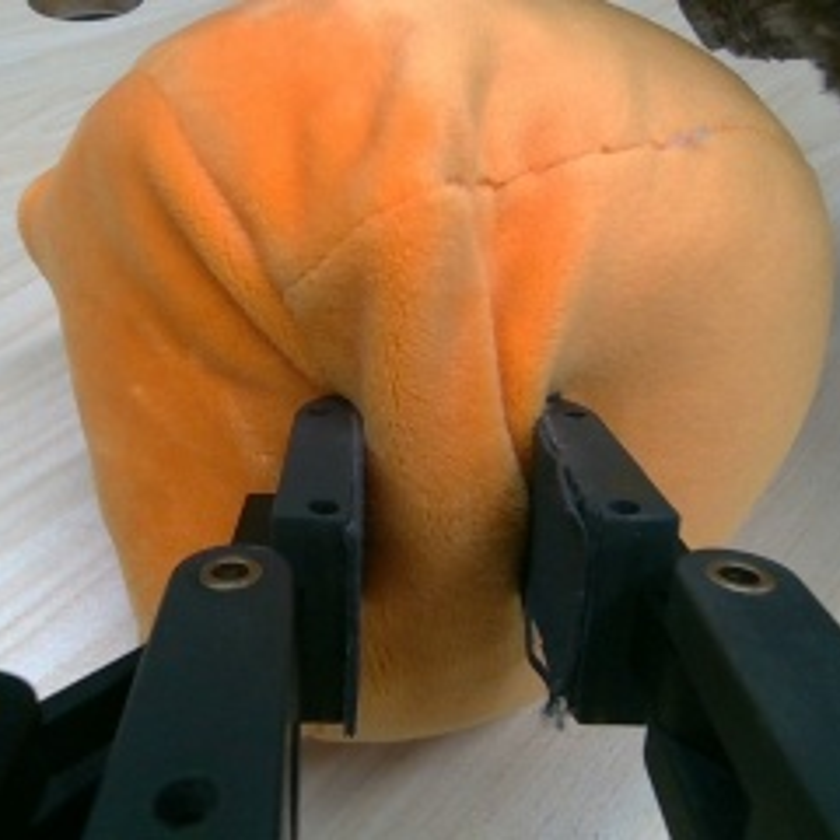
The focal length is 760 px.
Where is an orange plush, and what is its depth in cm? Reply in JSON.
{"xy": [449, 208], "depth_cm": 10.0}
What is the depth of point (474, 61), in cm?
9.8
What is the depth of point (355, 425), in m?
0.093
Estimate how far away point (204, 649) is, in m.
0.060
